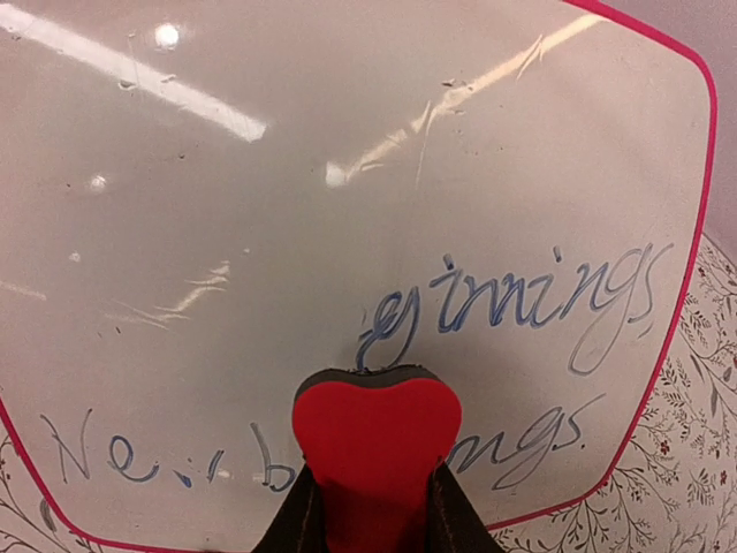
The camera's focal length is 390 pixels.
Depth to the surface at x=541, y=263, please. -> about 5.6 inches
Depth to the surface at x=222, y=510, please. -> about 6.3 inches
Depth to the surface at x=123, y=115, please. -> about 3.9 inches
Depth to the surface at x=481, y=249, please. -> about 5.3 inches
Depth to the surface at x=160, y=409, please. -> about 5.3 inches
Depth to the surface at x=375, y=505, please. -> about 3.1 inches
